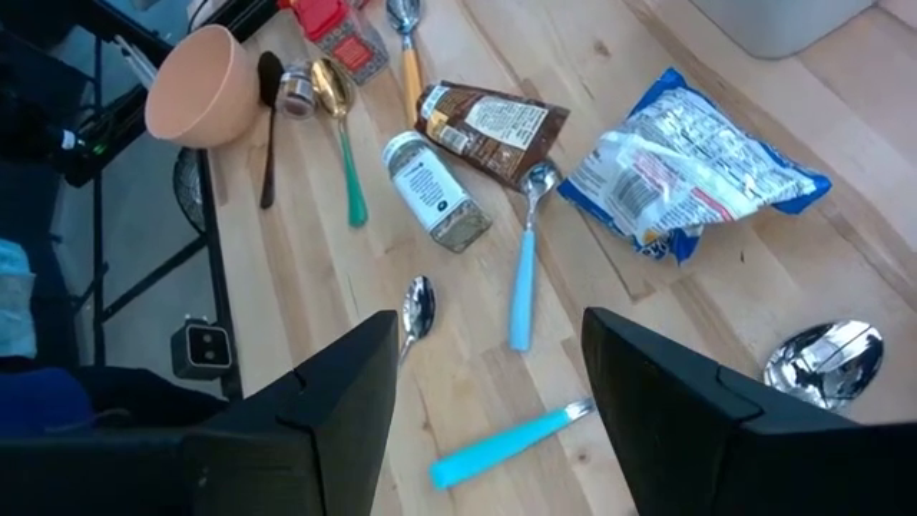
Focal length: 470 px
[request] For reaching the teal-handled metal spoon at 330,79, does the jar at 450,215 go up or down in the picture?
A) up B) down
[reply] A) up
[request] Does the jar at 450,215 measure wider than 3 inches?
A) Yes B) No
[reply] B) No
